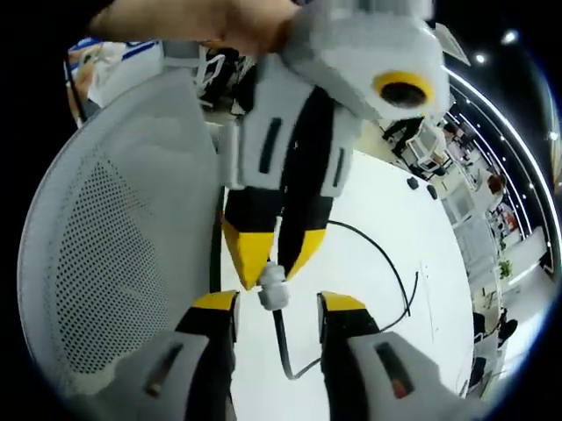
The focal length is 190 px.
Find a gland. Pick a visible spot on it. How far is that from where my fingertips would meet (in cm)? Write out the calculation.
Where the fingertips would meet: pixel (286, 296), depth ≈ 12.5 cm
Gland: pixel (272, 287), depth ≈ 10.5 cm
Ahead = object depth - fingertip depth = 10.5 - 12.5 = -2.0 cm
Right of the fingertips ≈ -0.9 cm
Down from the fingertips ≈ -1.7 cm
Total distance = √(ahead² + right² + down²) = √((-2.0)² + (-0.9)² + (-1.7)²) = 2.8 cm
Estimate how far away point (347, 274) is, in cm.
33.4
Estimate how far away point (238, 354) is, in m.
0.202
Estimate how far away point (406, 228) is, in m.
0.490
